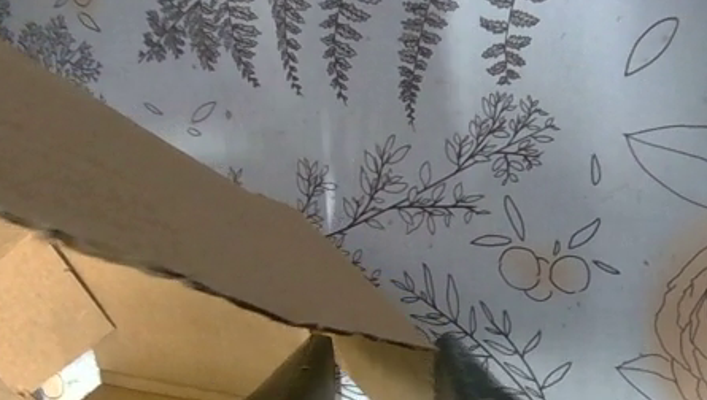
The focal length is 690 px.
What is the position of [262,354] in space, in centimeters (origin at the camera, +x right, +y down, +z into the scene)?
(-2.4, 4.1, 18.0)

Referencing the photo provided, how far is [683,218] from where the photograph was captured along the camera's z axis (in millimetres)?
126

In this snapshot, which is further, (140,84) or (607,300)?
(140,84)

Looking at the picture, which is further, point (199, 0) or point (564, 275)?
point (199, 0)

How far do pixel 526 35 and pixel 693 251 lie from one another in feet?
0.173

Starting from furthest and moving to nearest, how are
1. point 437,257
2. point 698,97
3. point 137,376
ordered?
point 137,376, point 437,257, point 698,97

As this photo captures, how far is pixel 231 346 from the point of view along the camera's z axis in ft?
0.611

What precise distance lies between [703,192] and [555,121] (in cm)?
3.1

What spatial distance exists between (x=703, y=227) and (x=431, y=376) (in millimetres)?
65

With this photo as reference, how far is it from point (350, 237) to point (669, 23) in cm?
8.1

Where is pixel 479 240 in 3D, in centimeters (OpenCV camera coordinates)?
(2.7, 0.9, 14.7)

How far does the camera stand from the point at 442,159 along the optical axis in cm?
15.0

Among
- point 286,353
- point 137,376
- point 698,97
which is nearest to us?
point 698,97

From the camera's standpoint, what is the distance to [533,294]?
142 millimetres

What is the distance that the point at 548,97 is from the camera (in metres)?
0.137

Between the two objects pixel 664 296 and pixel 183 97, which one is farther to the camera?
pixel 183 97

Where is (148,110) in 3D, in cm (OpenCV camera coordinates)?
(-5.6, -2.4, 19.3)

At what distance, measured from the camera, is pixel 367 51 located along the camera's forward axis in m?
0.157

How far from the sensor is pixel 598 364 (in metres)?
0.136

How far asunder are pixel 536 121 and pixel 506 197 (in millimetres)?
17

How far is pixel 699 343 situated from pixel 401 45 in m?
0.086

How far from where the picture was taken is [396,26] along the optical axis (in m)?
0.152

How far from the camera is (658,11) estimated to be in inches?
4.93
